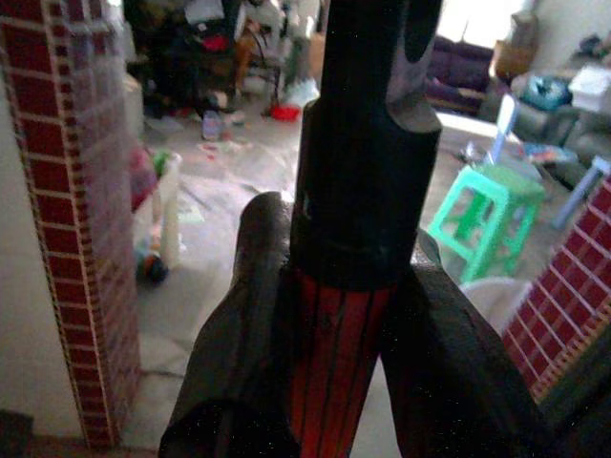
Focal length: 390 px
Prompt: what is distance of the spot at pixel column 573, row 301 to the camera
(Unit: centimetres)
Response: 78.1 cm

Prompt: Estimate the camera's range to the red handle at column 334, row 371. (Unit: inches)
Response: 3.1 in

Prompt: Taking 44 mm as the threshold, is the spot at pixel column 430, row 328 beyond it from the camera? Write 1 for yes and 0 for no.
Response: 1

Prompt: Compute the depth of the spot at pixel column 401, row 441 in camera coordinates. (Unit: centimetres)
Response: 6.8 cm

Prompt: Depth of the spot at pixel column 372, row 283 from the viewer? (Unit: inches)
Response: 2.6 in

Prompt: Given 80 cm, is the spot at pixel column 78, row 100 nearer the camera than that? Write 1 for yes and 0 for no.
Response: 1

